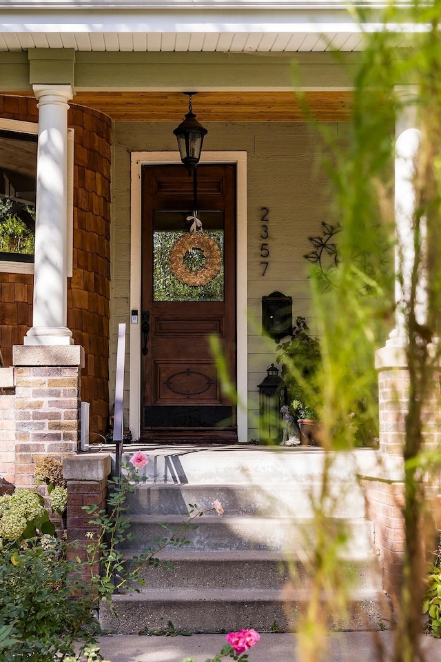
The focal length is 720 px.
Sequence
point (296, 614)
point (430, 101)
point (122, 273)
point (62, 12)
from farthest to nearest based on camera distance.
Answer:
1. point (122, 273)
2. point (62, 12)
3. point (296, 614)
4. point (430, 101)

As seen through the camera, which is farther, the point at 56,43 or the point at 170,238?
the point at 170,238

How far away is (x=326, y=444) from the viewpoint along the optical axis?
87cm

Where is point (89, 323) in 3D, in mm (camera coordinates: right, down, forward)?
(-1010, -61, 5566)

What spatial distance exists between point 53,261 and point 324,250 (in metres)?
2.66

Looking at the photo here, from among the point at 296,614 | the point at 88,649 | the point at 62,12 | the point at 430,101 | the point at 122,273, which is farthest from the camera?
the point at 122,273

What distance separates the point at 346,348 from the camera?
2.76 ft

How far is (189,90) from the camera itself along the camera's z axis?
177 inches

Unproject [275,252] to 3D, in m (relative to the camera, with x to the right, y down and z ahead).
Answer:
(0.47, -0.66, 6.09)

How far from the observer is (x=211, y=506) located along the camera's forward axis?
155 inches

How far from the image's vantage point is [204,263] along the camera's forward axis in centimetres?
608

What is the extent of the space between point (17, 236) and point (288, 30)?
241 centimetres

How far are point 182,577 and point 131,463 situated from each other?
81 cm

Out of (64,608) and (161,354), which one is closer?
(64,608)

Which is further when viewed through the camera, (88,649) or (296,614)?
(296,614)

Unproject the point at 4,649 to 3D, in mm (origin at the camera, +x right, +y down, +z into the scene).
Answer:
(-628, 924, 2102)

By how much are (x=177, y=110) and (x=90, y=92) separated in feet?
2.40

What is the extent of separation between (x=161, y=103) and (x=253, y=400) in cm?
245

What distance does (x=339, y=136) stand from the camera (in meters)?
5.96

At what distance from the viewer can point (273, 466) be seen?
4188 millimetres

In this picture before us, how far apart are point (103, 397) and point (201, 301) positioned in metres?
1.15

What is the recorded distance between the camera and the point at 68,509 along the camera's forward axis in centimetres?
354

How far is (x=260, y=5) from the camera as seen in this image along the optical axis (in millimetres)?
3977
